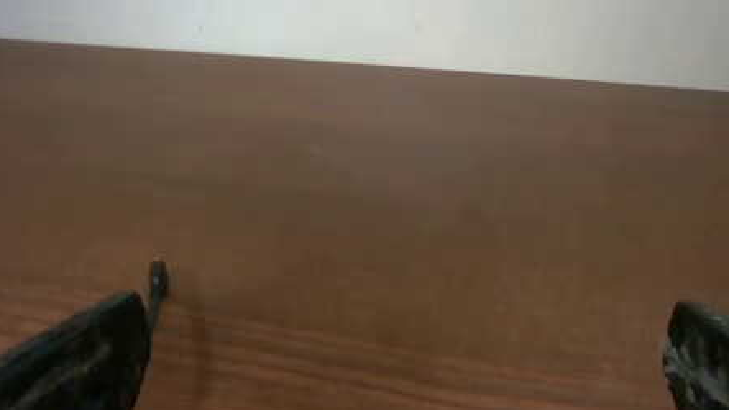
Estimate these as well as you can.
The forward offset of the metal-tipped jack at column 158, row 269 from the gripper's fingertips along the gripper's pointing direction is 19.7 centimeters.
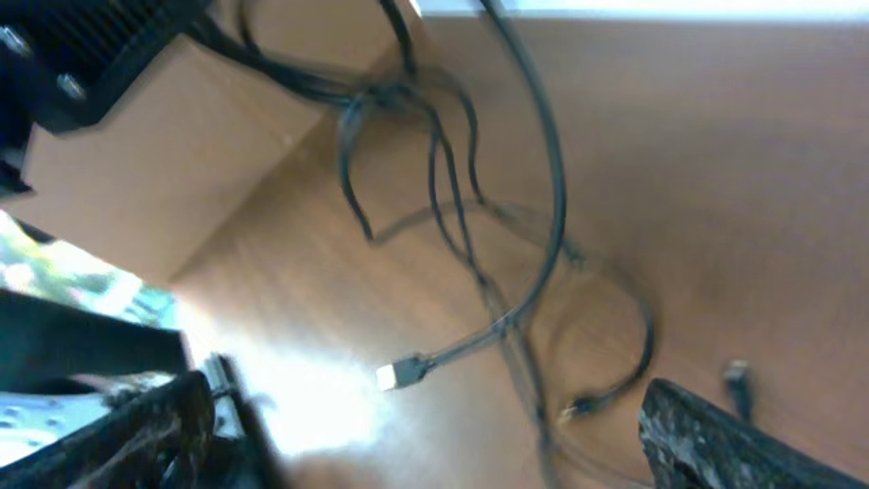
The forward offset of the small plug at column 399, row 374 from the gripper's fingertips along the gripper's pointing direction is 30.1 centimeters.
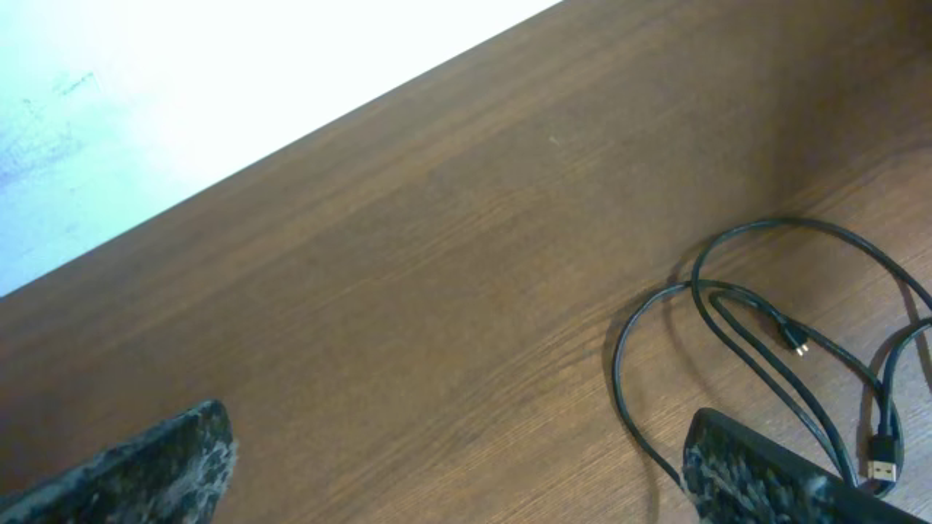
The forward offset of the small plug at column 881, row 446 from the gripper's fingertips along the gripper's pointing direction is 18.0 centimeters.
